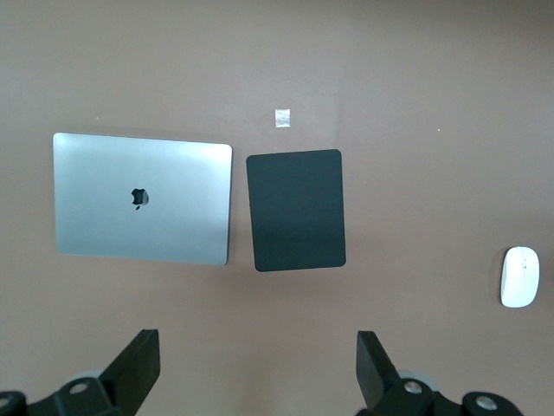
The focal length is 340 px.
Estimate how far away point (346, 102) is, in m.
0.56
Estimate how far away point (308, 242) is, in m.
0.60
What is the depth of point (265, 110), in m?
0.56
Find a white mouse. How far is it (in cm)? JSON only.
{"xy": [520, 270], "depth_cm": 58.4}
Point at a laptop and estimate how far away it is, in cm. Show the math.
Pixel: (135, 198)
Edges: (54, 192), (229, 205)
Apparent span = √((229 − 54)² + (205 − 192)²) = 175 px
Real span ≈ 30.4 cm
Distance = focal length × real span / apparent span = 340 × 30.4 / 175 = 59.1 cm
